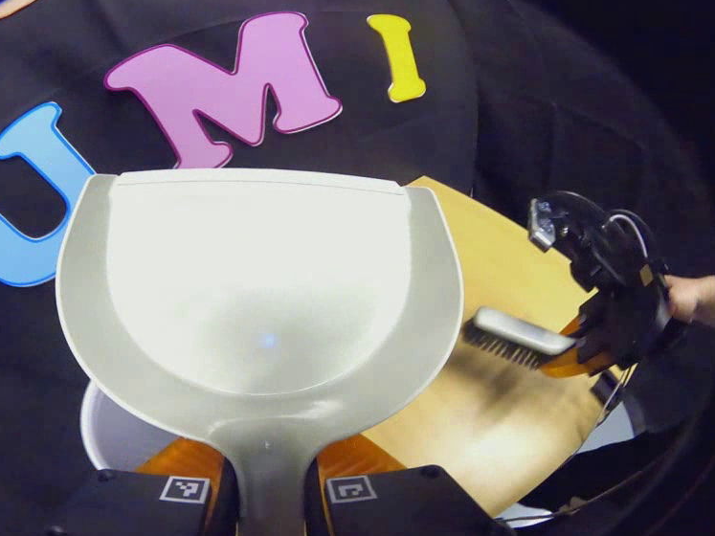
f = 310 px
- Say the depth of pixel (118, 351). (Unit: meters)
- Approximately 0.099m.
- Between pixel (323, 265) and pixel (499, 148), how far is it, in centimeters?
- My estimate is 92.6cm.
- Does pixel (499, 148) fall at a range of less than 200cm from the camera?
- Yes.
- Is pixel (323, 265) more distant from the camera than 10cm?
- Yes.
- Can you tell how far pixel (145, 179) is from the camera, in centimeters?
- Depth: 13.0cm.
